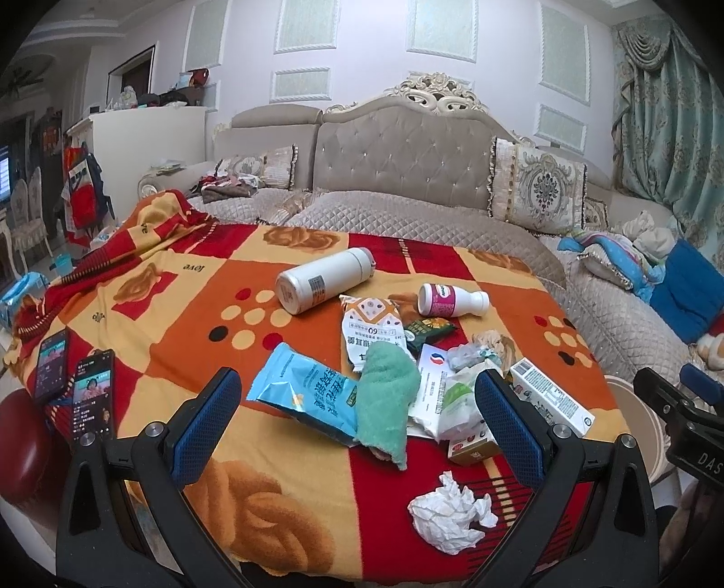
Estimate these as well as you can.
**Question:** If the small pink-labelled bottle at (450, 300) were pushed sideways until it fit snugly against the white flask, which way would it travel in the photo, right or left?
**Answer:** Left.

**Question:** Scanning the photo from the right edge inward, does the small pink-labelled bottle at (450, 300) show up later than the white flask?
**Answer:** No.

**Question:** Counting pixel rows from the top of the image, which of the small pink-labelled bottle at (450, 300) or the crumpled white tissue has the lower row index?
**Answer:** The small pink-labelled bottle.

